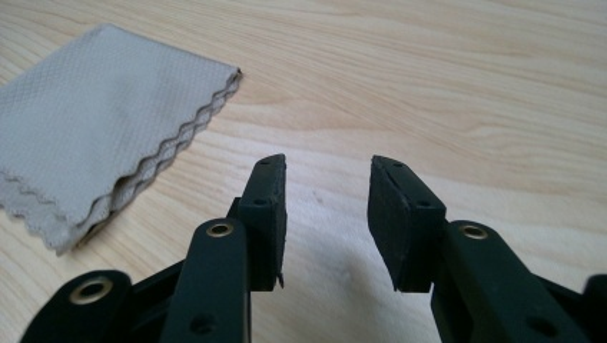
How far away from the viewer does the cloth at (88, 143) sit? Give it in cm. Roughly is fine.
The depth is 17cm.
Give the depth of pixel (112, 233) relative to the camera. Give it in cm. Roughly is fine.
Pixel (112, 233) sits about 14cm away.
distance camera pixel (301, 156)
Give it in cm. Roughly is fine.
Close to 16cm.
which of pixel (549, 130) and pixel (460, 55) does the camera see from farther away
Pixel (460, 55) is the more distant one.
